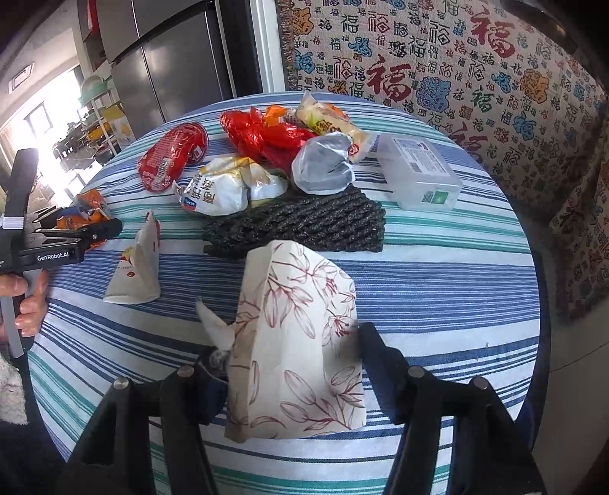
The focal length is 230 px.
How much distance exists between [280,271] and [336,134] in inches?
3.79

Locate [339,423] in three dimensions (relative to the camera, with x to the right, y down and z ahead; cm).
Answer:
(1.7, 6.9, 8.2)

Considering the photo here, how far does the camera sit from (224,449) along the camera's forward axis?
94 mm

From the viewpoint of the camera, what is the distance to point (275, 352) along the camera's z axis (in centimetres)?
8.0

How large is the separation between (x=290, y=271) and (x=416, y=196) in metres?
0.138

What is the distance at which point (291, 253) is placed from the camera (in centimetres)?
10.0

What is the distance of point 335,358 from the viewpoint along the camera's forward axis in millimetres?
97

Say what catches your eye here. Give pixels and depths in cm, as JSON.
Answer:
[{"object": "flowery paper bag", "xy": [301, 343], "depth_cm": 8.6}, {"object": "striped table", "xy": [438, 267], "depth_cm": 15.3}]

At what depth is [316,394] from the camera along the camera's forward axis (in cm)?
8.1

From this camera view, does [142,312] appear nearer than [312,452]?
No

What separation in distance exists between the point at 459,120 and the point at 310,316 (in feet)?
2.157

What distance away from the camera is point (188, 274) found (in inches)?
6.32

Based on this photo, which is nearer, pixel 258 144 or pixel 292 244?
pixel 292 244

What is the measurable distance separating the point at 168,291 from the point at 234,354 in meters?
0.101

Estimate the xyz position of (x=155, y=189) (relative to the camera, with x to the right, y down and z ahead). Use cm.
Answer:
(-15.8, -8.0, 21.1)

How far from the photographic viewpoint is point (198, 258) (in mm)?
168

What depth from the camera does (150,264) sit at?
0.157m

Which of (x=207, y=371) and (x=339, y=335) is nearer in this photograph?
(x=207, y=371)
